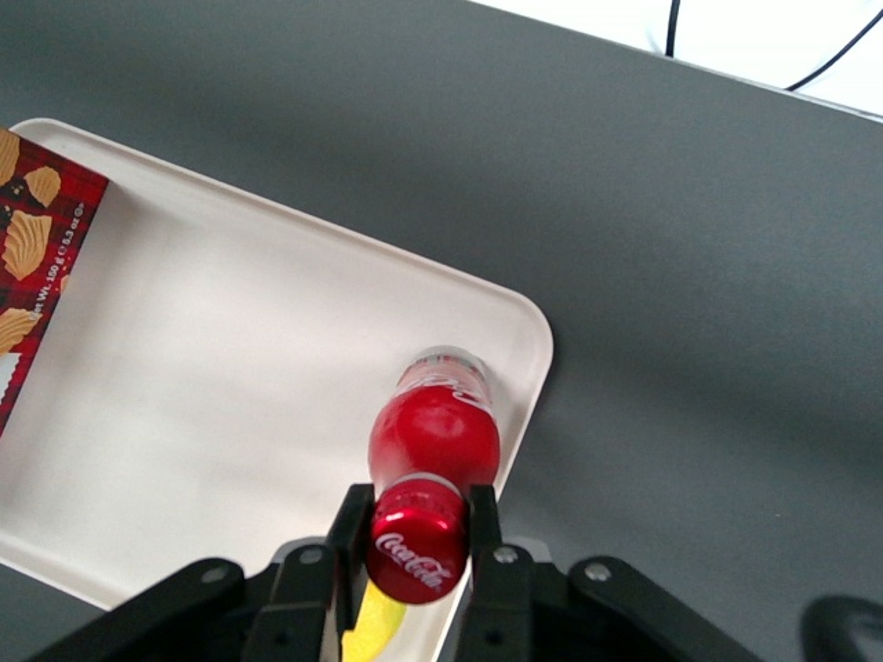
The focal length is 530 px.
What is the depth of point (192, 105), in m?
0.34
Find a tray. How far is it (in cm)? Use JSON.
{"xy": [231, 338], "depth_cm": 33.1}
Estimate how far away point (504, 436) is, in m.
0.32
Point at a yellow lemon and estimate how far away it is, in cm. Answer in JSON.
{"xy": [381, 614], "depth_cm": 27.8}
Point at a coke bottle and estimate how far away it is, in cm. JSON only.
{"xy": [433, 447], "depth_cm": 17.2}
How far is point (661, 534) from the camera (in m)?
0.31
